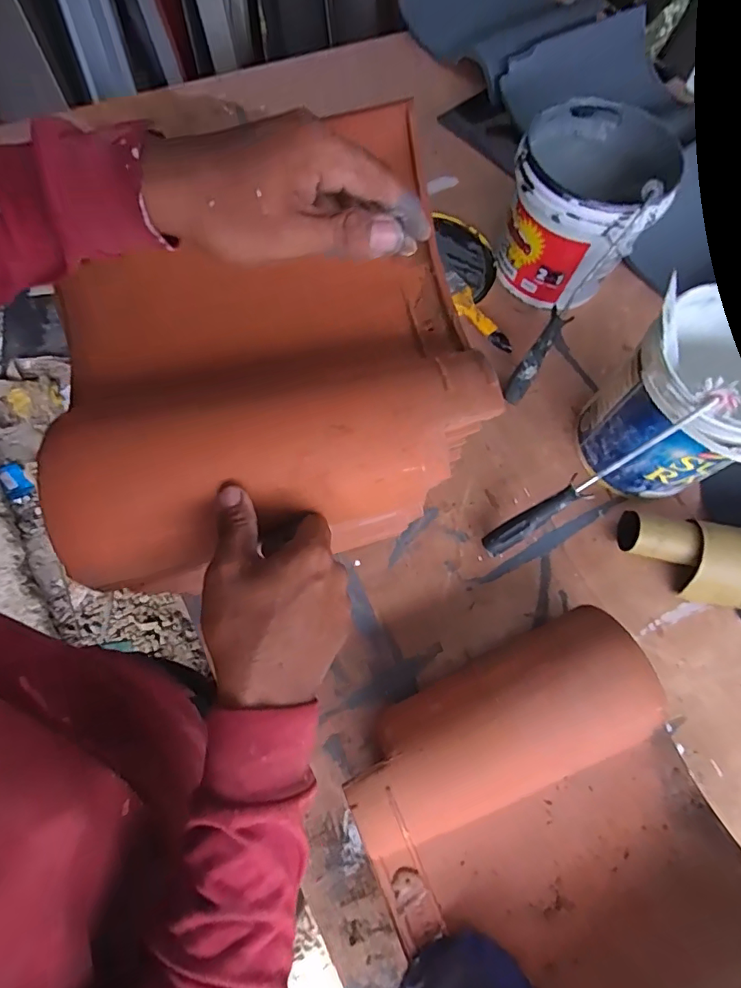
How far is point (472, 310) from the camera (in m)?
0.70
